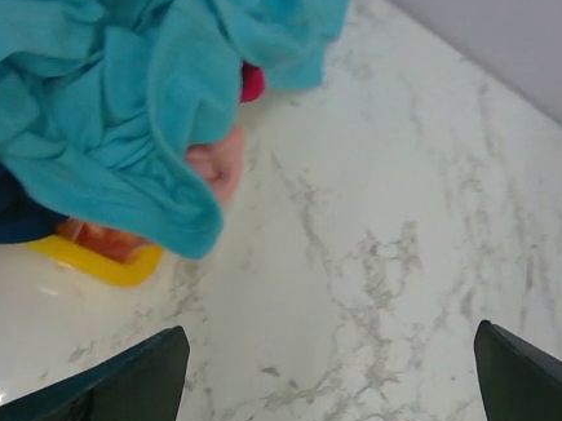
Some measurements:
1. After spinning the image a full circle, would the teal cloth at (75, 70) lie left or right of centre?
left
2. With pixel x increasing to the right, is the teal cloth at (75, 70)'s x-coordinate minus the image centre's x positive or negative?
negative
